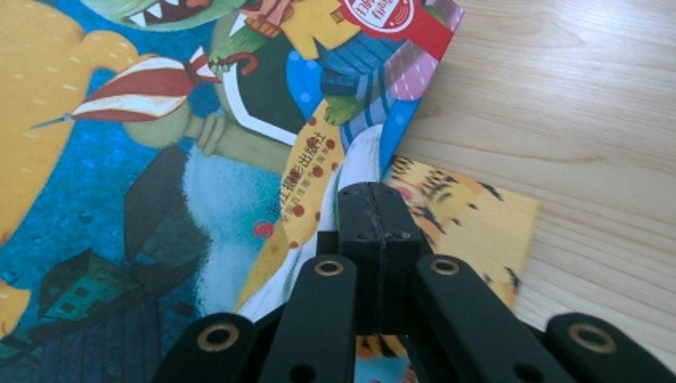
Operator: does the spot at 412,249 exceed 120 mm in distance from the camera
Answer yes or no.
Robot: No.
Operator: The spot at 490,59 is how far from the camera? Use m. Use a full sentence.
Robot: In camera coordinates, the spot at 490,59 has a depth of 0.167 m.
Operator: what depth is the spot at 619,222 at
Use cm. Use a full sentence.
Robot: In camera coordinates, the spot at 619,222 has a depth of 12.3 cm.
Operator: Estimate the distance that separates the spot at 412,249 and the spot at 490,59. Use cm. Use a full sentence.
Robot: The spot at 490,59 lies at a distance from the spot at 412,249 of about 13.3 cm.
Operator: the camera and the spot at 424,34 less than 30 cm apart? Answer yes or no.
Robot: Yes.
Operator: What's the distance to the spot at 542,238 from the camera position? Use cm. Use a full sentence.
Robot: Looking through the camera, the spot at 542,238 is about 12.5 cm away.
